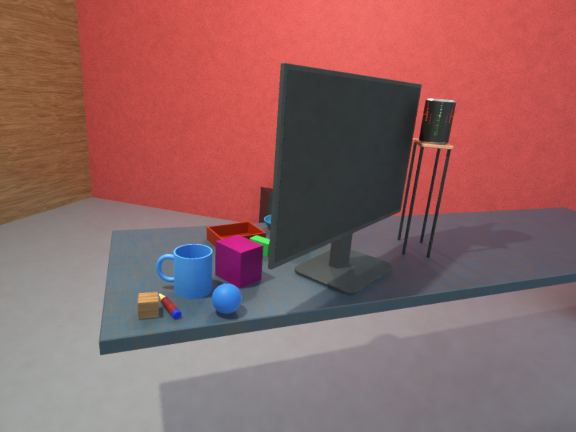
Farther one, the box seen at column 238, row 261 or the surface at column 272, row 233?
=> box seen at column 238, row 261
Let me know whether the mug seen at column 190, row 271 is farther from the camera than 15 inches. Return a boolean.
=> true
Which lies at the greater depth: the surface at column 304, row 374 or the block seen at column 148, row 305?
=> surface at column 304, row 374
Which one's nearer, the marker seen at column 170, row 307 or the surface at column 214, row 239?
=> marker seen at column 170, row 307
Which one is deeper in the image, the surface at column 184, row 270 or the surface at column 376, row 263?
=> surface at column 376, row 263
What's the depth to the surface at column 108, row 410 in inches? Just the number.
=> 56.8
Compute the depth of the surface at column 266, row 276 in camera coordinates. (Unit: inches) Just the number.
=> 35.7
